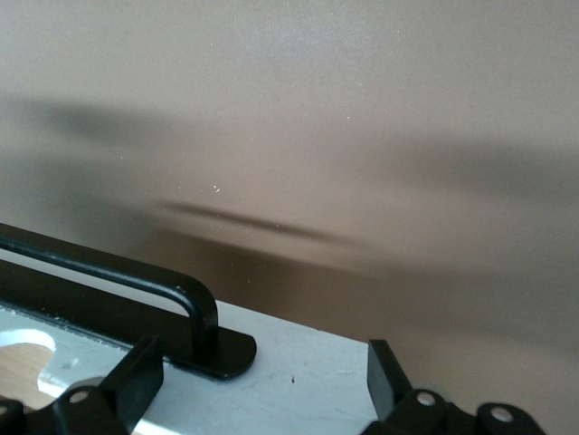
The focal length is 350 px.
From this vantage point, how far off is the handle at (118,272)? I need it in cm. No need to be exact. 15cm
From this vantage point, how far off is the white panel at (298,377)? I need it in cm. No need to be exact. 16cm
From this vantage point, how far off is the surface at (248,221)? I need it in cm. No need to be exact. 30cm
